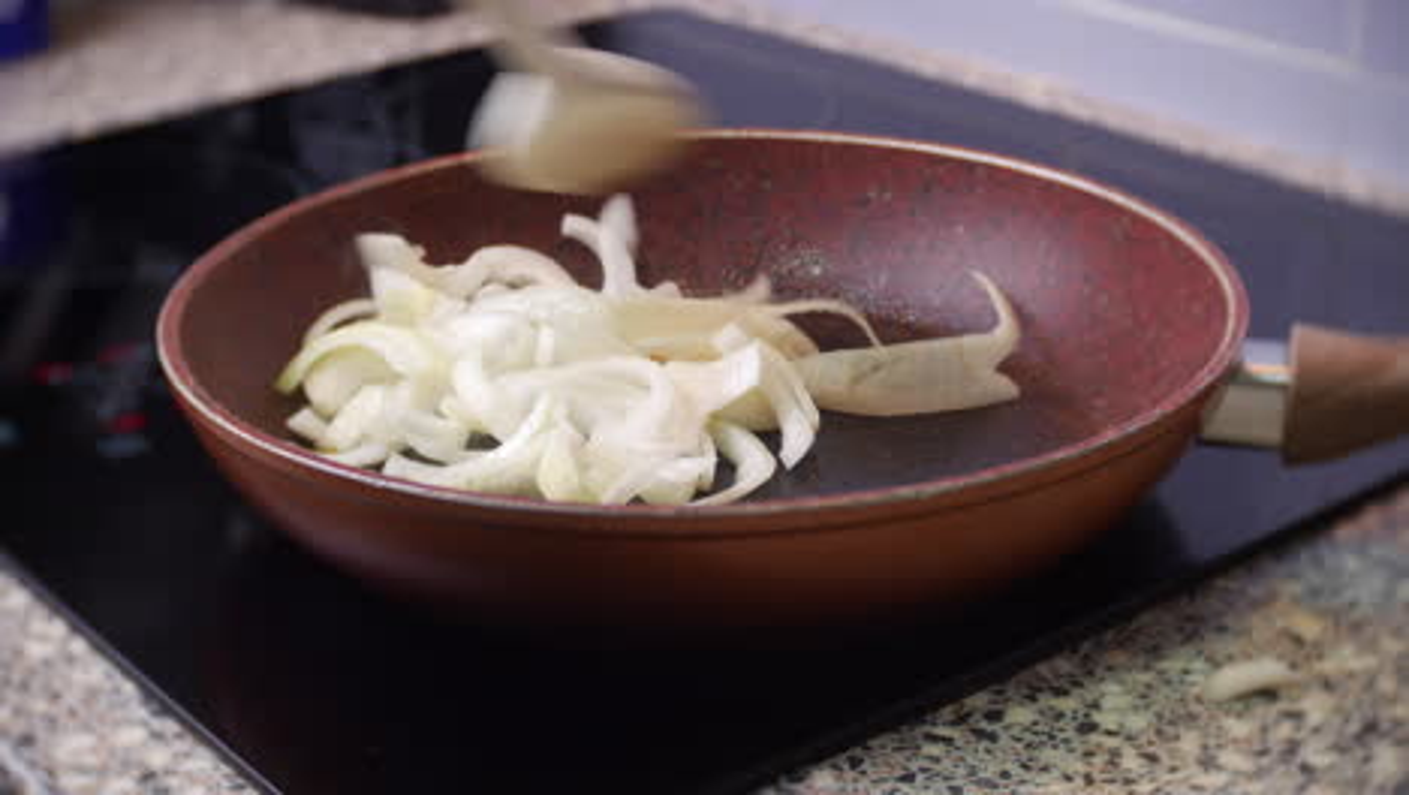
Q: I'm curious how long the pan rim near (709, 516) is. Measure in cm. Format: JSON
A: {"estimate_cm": 27.0}
